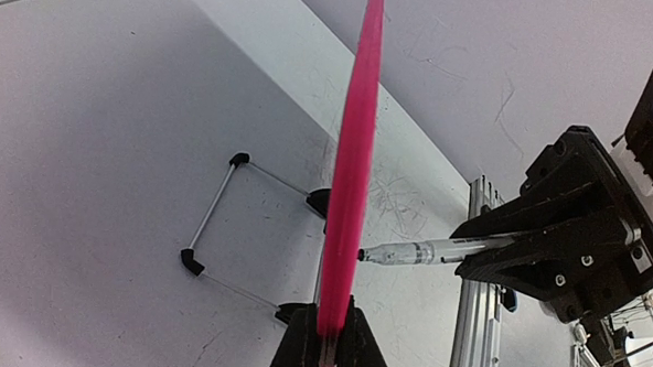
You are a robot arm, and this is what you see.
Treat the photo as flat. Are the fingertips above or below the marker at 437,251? Below
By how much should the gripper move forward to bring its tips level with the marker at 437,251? 1.6 inches
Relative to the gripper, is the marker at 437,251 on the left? No
